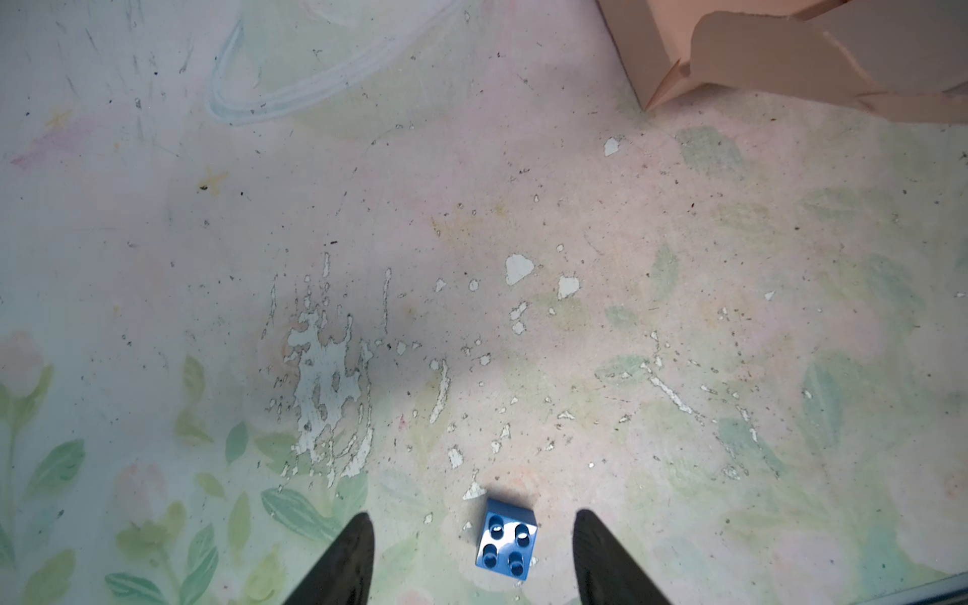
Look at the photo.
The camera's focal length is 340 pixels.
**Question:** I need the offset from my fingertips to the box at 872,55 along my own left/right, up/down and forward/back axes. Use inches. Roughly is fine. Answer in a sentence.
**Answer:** Using the gripper's own axes, the move from the fingertips to the box at 872,55 is 6 inches right, 5 inches up and 3 inches forward.

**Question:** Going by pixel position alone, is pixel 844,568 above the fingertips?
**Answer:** No.

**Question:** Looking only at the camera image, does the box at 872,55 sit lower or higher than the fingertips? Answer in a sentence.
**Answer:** The box at 872,55 is higher in the camera image.

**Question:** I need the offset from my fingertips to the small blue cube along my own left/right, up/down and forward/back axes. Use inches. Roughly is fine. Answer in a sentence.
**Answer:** Using the gripper's own axes, the move from the fingertips to the small blue cube is 1 inch right, 4 inches down and 3 inches forward.

